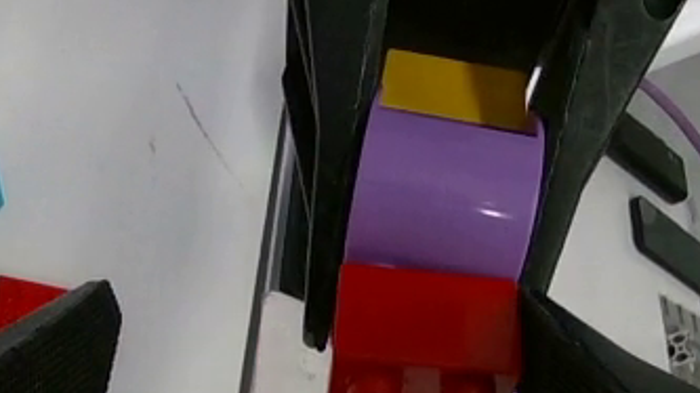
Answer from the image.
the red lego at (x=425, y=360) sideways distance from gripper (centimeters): right by 2.0
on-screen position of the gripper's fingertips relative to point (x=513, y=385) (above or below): above
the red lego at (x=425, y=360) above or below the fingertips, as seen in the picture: below
